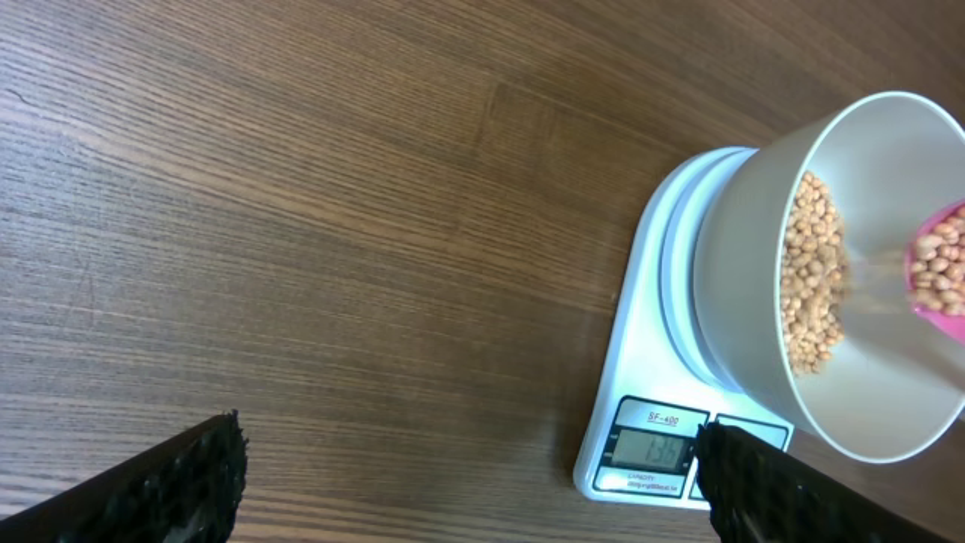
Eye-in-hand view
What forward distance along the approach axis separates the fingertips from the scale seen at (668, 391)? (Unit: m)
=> 0.142 m ahead.
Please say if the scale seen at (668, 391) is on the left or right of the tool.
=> My answer: right.
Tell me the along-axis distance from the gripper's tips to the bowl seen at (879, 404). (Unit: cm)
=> I'd say 12.2 cm.
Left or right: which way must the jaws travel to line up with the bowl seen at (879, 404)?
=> Hmm, right.
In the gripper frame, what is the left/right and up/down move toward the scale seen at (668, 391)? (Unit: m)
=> It's 0.102 m right and 0.105 m down.
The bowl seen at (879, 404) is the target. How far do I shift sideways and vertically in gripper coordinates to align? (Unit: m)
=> Move 0.203 m right and 0.097 m down.
